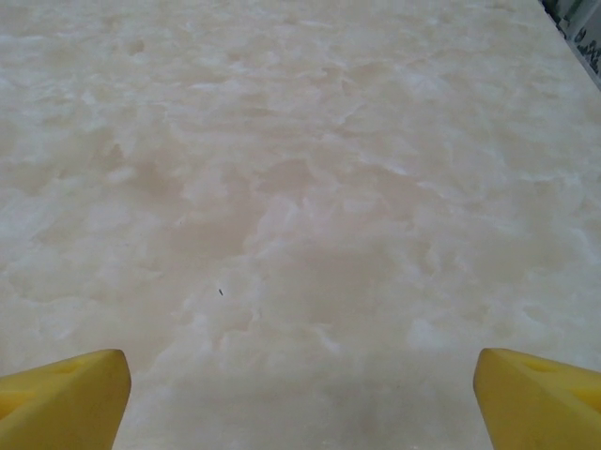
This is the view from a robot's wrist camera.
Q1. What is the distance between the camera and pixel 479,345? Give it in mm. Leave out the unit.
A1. 186

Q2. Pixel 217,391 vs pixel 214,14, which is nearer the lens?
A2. pixel 217,391

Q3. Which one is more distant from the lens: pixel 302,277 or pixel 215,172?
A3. pixel 215,172

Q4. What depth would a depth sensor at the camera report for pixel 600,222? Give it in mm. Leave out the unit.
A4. 227

